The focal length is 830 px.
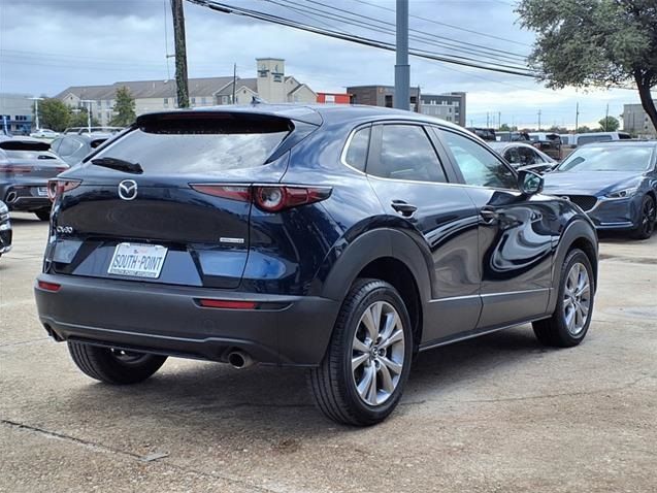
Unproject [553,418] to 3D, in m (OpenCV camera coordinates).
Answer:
(1.23, 0.94, 4.54)

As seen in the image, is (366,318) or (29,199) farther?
(29,199)

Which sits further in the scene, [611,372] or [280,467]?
[611,372]

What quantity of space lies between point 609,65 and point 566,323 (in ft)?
89.5

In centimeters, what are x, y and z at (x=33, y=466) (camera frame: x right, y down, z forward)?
(-141, 105, 397)

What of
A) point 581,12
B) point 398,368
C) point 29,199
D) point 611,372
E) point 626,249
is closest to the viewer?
point 398,368

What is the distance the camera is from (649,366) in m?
5.65

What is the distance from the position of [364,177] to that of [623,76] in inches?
1201

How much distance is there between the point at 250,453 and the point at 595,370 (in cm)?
265

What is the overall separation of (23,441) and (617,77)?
31486 millimetres

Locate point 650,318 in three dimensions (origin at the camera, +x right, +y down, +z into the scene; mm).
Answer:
(2846, 634, 7353)

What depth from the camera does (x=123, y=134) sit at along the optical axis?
4886 millimetres

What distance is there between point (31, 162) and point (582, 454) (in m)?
14.8

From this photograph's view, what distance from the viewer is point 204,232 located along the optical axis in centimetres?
405

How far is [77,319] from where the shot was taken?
435 centimetres

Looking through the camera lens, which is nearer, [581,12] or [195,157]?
[195,157]

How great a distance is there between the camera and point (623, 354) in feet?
19.8

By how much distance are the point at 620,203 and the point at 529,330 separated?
7091mm

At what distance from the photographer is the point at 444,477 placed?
3.73 metres

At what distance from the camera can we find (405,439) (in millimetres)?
4223

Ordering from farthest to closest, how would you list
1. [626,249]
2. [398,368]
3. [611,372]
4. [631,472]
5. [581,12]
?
[581,12] > [626,249] > [611,372] > [398,368] > [631,472]

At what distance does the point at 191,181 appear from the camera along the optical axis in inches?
162

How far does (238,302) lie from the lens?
3.91 metres
